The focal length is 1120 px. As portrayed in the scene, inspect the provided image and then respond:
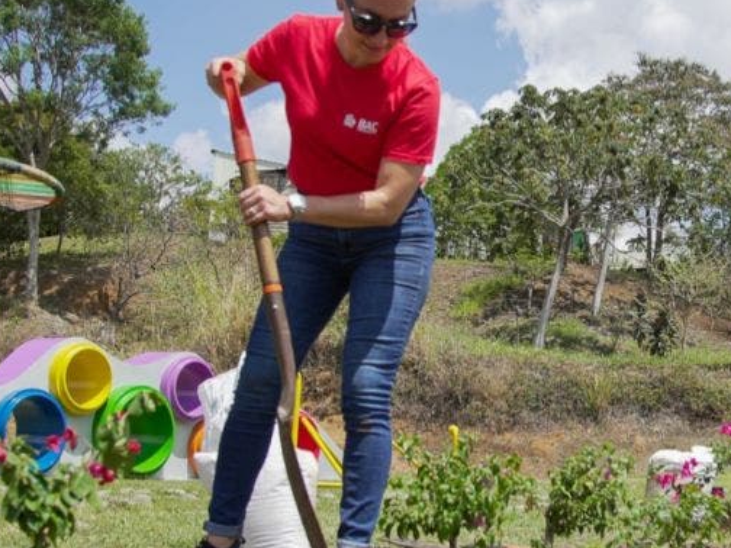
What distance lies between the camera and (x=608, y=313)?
31.6 meters

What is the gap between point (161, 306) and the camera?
69.1 ft

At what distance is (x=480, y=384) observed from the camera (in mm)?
19062

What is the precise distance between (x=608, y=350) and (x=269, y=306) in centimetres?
2510

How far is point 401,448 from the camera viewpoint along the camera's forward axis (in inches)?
152

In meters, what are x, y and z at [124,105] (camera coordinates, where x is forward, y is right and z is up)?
(27.04, -5.71, 4.01)

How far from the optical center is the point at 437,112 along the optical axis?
124 inches

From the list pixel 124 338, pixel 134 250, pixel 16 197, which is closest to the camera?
pixel 16 197

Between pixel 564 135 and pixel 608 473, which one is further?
pixel 564 135

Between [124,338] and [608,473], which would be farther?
[124,338]

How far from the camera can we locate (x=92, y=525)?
5895mm

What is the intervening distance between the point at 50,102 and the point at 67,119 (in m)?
0.57

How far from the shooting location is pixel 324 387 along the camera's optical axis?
63.6 ft

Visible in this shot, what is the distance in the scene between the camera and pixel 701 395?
19.4 m

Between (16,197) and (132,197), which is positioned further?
(132,197)

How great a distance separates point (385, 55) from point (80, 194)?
2559 cm

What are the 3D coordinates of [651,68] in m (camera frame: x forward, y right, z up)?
(39.09, 10.10, 7.24)

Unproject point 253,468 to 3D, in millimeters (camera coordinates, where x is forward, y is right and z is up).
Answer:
(3249, -322, -561)

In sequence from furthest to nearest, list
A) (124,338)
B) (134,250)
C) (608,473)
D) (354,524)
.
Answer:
(134,250) > (124,338) > (608,473) > (354,524)

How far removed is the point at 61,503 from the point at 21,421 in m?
9.59

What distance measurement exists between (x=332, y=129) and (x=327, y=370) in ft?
54.7

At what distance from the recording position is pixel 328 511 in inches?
313

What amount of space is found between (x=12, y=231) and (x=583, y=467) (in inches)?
1055
